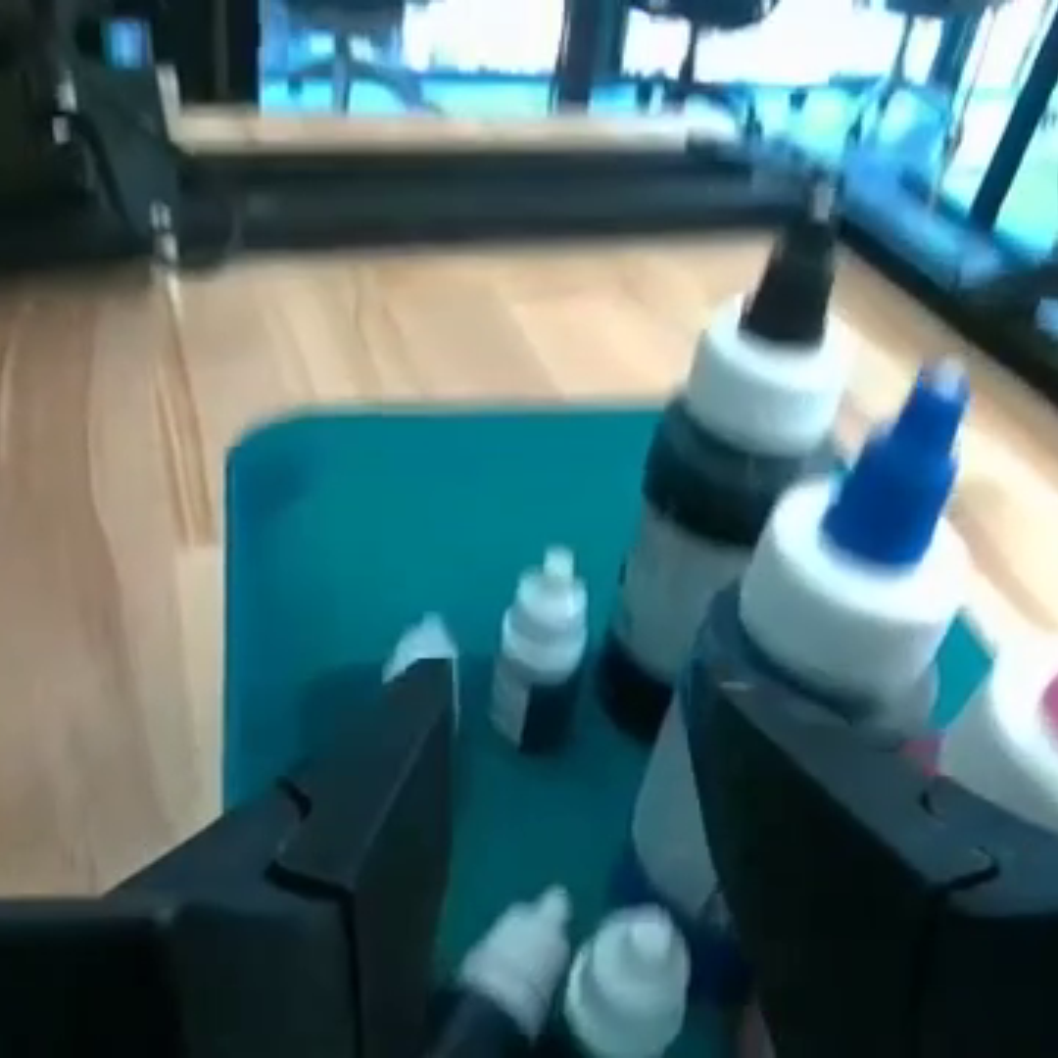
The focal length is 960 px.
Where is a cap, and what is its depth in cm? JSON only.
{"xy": [897, 486], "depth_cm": 11.8}
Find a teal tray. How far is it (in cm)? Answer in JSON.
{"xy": [395, 504], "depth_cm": 20.6}
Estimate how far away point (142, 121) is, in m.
0.382
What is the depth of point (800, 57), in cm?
325.0
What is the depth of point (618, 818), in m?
0.203
